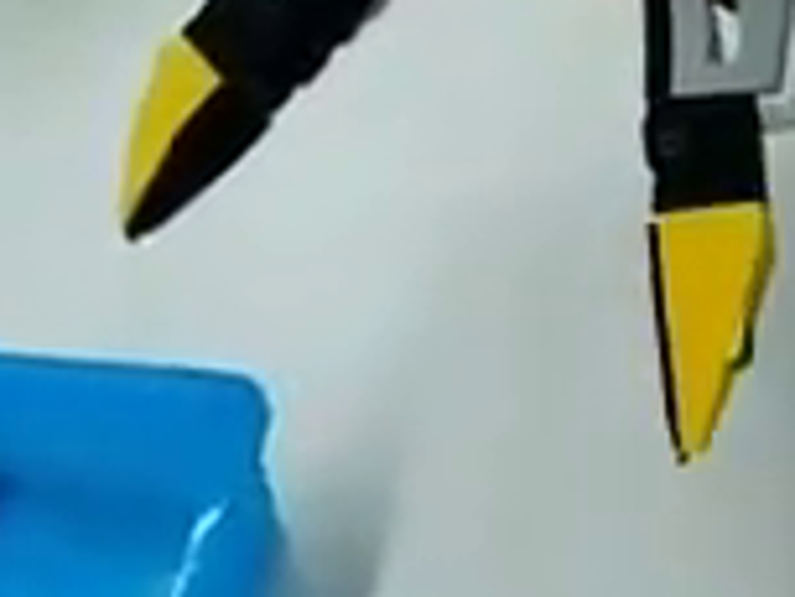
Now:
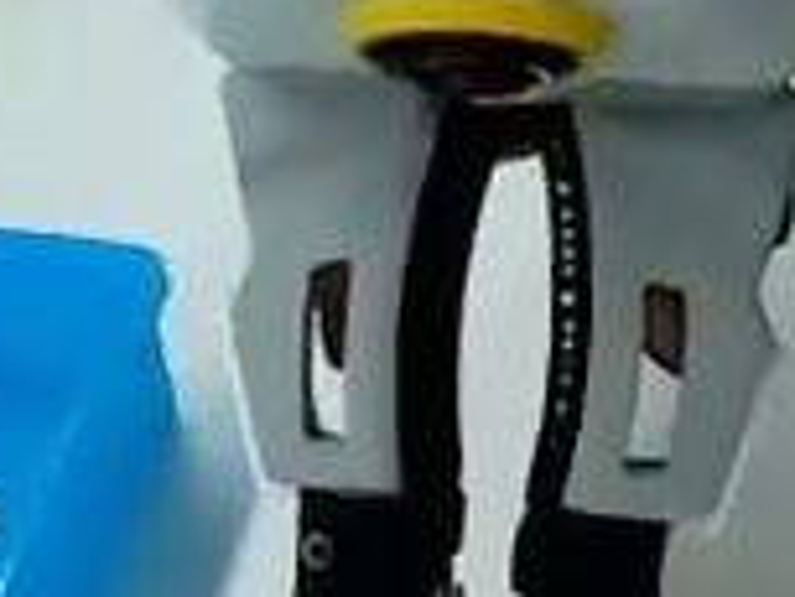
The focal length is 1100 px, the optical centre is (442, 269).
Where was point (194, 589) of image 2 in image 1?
out of view
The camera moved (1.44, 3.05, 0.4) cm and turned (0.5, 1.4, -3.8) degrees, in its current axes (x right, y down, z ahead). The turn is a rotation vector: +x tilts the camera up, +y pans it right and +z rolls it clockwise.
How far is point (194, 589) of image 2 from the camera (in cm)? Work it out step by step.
Match in image 1: out of view, so can't triangulate
Depth ≈ 25.3 cm
